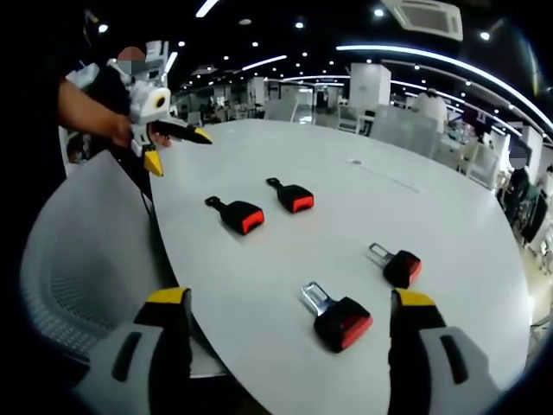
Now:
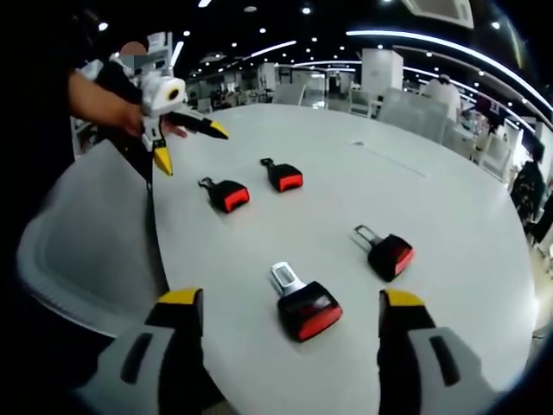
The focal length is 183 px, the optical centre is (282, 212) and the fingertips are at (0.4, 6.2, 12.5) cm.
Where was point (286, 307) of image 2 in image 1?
[325, 323]
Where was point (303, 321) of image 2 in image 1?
[343, 334]
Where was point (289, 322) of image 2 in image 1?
[328, 336]
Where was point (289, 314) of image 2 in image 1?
[328, 329]
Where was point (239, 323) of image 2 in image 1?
[276, 342]
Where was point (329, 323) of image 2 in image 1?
[362, 333]
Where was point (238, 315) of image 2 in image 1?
[274, 334]
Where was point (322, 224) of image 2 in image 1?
[338, 244]
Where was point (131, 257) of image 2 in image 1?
[138, 274]
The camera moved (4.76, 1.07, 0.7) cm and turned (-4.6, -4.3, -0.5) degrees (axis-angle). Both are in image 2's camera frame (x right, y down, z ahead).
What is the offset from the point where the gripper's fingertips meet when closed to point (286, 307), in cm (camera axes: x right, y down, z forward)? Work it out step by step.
In image 1: (325, 323)
Lens distortion: too large to triangulate
Depth ≈ 14.6 cm
Right of the camera ≈ 0.3 cm
Down from the camera ≈ 8.4 cm
Offset = (right, down, depth) - fingertips = (0.3, 8.4, 14.6) - (0.4, 6.2, 12.5) = (-0.1, 2.2, 2.1) cm
Between the fingers? no
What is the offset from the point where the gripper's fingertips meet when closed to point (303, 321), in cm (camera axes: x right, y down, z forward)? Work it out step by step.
In image 1: (343, 334)
Lens distortion: too large to triangulate
Depth ≈ 13.1 cm
Right of the camera ≈ 1.7 cm
Down from the camera ≈ 9.0 cm
Offset = (right, down, depth) - fingertips = (1.7, 9.0, 13.1) - (0.4, 6.2, 12.5) = (1.3, 2.8, 0.6) cm
Between the fingers? no
